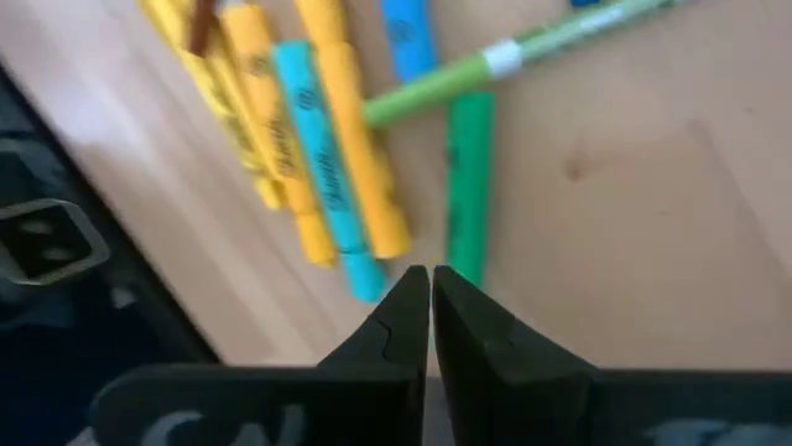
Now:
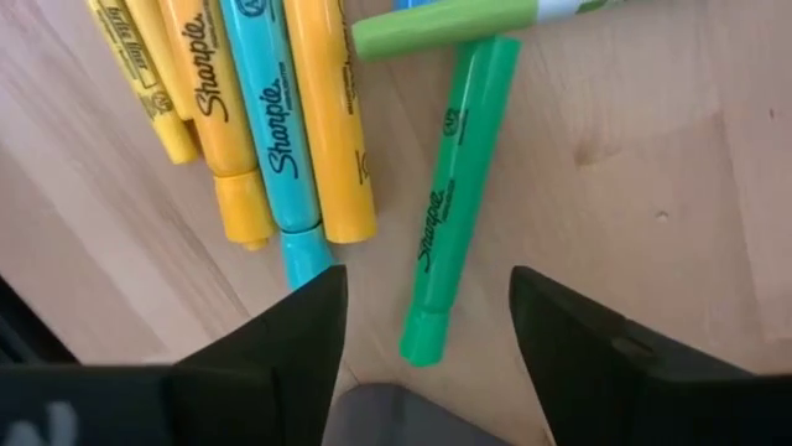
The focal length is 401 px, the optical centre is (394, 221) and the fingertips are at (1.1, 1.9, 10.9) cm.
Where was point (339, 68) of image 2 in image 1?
[366, 134]
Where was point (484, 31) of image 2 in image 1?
[455, 93]
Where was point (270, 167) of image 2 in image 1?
[328, 207]
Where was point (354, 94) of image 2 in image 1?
[380, 149]
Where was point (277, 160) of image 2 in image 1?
[332, 201]
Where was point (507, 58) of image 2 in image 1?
[481, 107]
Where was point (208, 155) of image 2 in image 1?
[289, 201]
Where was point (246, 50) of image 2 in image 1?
[306, 131]
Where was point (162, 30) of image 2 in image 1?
[256, 126]
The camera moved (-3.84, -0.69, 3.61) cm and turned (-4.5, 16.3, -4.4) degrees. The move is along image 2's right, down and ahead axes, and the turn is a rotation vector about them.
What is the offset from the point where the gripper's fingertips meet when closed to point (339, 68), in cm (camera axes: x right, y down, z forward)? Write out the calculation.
Same point in image 1: (366, 134)
Lens distortion: small
Without the rotation = (366, 134) rotated by (4.5, -16.3, 4.4) degrees = (253, 87)
Parallax in x = 253 - 339 = -86 px
Pixels from centre = 253 - 394 = -141 px
Depth = (focal length * move right - pixels from centre * move ahead) / parallax = (401 * (-3.84) - (-141) * 3.61) / (-86) = (-1539.84 - (-509.01)) / (-86) = -1030.83 / (-86) = 12.0 cm
Right of the camera = (x - centre x) * depth / focal length = (339 - 394) * 12.0 / 401 = -1.6 cm
Down from the camera = (y - centre y) * depth / focal length = (68 - 221) * 12.0 / 401 = -4.6 cm
Offset = (right, down, depth) - fingertips = (-1.6, -4.6, 12.0) - (1.1, 1.9, 10.9) = (-2.7, -6.5, 1.1) cm
Between the fingers? no
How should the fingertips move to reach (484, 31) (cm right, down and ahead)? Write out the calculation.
Same point in image 1: (455, 93)
Lens distortion: small
Without the rotation = (455, 93) rotated by (4.5, -16.3, 4.4) degrees = (351, 59)
Parallax in x = 351 - 484 = -133 px
Pixels from centre = 351 - 394 = -43 px
Depth = (focal length * move right - pixels from centre * move ahead) / parallax = (401 * (-3.84) - (-43) * 3.61) / (-133) = (-1539.84 - (-155.23)) / (-133) = -1384.61 / (-133) = 10.4 cm
Right of the camera = (x - centre x) * depth / focal length = (484 - 394) * 10.4 / 401 = 2.3 cm
Down from the camera = (y - centre y) * depth / focal length = (31 - 221) * 10.4 / 401 = -4.9 cm
Offset = (right, down, depth) - fingertips = (2.3, -4.9, 10.4) - (1.1, 1.9, 10.9) = (1.2, -6.8, -0.5) cm
Between the fingers? no
